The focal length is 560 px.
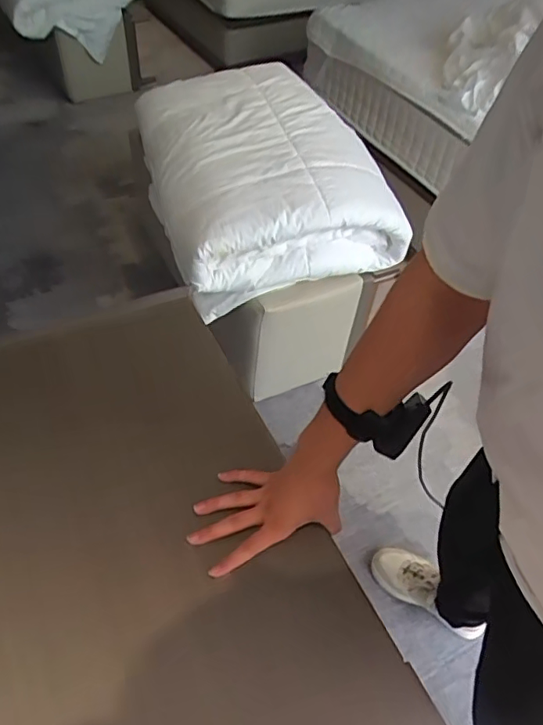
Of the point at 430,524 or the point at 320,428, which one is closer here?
the point at 320,428

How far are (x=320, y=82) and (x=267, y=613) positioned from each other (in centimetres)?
193.3

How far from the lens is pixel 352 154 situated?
1409 millimetres

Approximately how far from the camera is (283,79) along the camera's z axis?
1.57 metres

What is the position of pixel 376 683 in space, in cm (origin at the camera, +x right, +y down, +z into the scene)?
(10.9, 33.0, 57.6)

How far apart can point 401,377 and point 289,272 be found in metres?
0.95

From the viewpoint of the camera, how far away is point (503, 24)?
1.62m

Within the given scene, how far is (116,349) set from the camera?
87.1cm

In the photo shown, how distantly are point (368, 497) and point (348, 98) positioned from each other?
1.42m

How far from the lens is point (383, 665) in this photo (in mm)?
583

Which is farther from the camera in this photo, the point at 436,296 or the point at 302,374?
the point at 302,374

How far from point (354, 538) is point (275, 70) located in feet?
4.34

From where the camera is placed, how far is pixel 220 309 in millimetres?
1488

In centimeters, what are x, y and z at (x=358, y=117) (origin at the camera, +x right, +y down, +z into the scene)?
(31.8, -89.1, 203.4)

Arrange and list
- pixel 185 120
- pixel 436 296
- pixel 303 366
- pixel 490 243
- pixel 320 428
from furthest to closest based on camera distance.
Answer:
pixel 303 366
pixel 185 120
pixel 320 428
pixel 436 296
pixel 490 243

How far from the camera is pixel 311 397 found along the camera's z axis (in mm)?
1627

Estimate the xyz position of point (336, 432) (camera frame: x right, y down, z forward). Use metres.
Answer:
(0.067, 0.072, 0.572)

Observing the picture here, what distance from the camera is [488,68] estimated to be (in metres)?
1.63

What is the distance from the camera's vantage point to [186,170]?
135.8 centimetres

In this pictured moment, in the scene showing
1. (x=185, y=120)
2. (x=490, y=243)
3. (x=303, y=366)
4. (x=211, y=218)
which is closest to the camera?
(x=490, y=243)

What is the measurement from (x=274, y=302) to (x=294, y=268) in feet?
0.34

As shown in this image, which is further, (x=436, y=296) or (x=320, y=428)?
(x=320, y=428)

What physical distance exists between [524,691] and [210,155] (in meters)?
1.23
